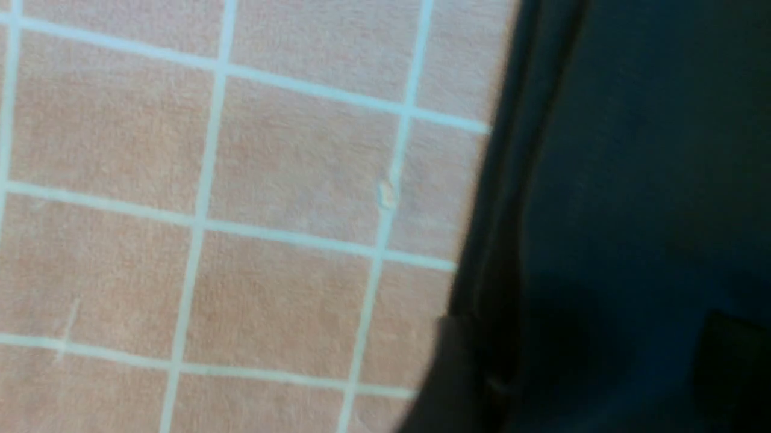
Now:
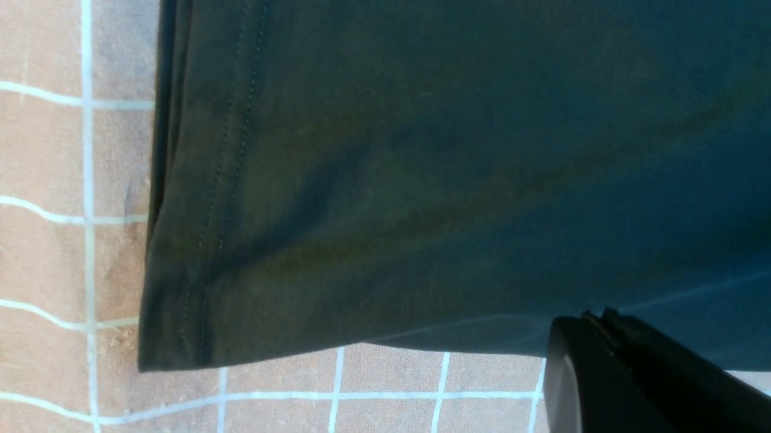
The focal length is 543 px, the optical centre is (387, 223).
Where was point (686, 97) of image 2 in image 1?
out of view
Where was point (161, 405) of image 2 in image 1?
out of view
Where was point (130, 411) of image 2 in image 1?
out of view
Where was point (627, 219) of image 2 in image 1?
out of view
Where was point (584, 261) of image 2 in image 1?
out of view
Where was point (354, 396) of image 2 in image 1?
out of view
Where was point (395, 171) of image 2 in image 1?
out of view
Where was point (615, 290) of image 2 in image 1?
out of view
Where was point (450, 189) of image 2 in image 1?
out of view
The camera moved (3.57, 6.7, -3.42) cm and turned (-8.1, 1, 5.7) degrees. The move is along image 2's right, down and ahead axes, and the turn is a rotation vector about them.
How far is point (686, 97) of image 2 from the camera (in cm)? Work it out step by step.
In image 1: out of view, so can't triangulate
Estimated depth ~ 20.1 cm
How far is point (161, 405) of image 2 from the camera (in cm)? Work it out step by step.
In image 1: out of view, so can't triangulate
Estimated depth ~ 22.4 cm
